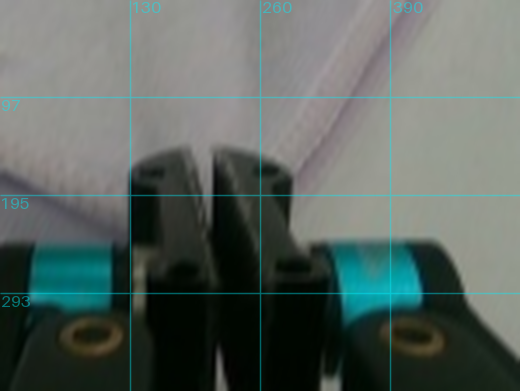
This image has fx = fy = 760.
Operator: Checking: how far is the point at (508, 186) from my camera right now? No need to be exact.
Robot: It's 6 inches away.
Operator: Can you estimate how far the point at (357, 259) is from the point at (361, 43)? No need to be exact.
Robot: About 3 inches apart.
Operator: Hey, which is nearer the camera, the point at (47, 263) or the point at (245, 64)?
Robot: The point at (47, 263) is nearer the lens.
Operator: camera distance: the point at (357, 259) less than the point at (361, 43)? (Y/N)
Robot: Y
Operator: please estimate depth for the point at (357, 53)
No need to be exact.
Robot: That's 6 inches.
